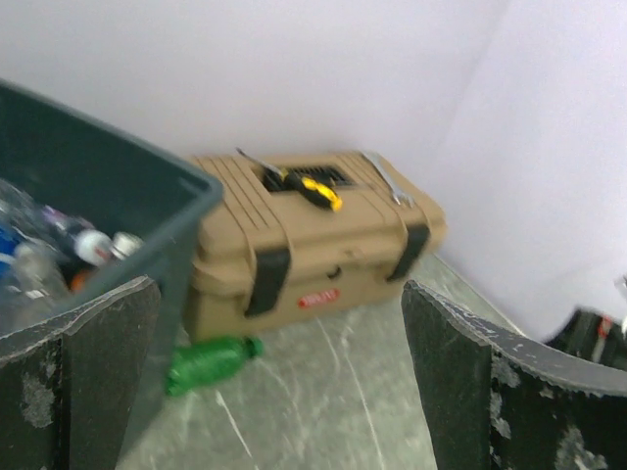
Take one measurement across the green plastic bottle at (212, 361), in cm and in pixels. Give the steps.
Actual size ~ 5.7 cm
Edges: (205, 342), (219, 380)
Size in pixels = sqrt((219 - 205)**2 + (380 - 342)**2) = 40 px
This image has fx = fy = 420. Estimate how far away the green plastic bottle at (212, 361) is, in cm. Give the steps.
Depth = focal length * actual size / size in pixels = 420 * 5.7 / 40 = 59.9 cm
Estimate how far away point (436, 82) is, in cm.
84.8
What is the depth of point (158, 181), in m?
0.389
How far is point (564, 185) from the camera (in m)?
0.777
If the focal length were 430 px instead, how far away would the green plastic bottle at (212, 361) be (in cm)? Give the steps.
Depth = focal length * actual size / size in pixels = 430 * 5.7 / 40 = 61.3 cm
